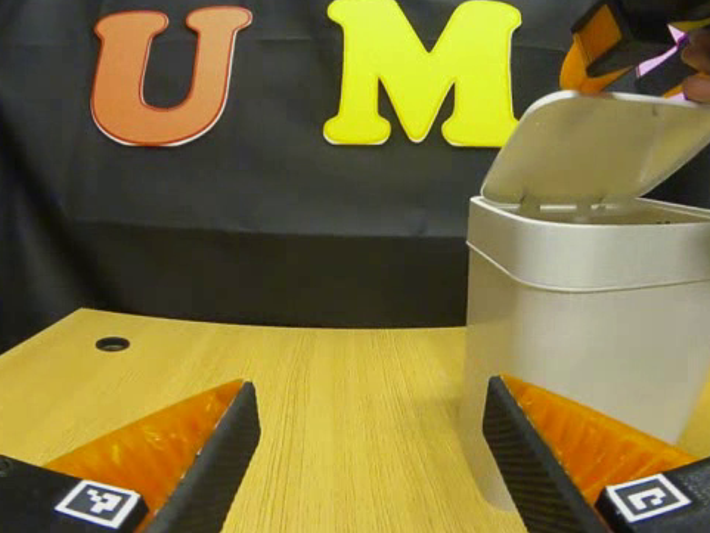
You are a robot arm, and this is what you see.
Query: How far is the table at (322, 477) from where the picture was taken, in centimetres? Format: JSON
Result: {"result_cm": 37.1}
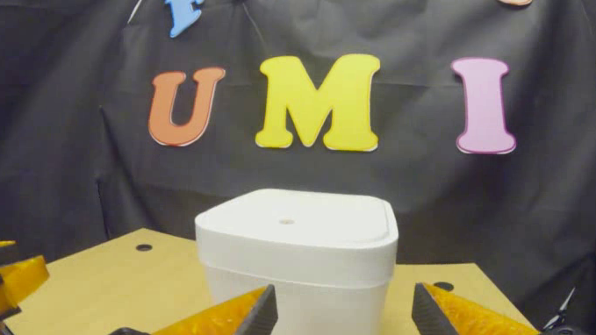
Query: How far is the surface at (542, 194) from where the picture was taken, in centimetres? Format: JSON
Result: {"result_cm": 56.4}
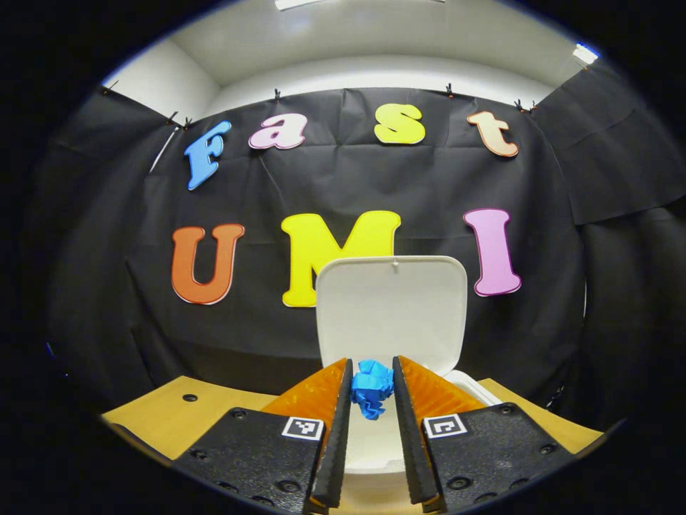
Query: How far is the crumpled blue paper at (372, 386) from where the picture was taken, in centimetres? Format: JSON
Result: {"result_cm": 10.2}
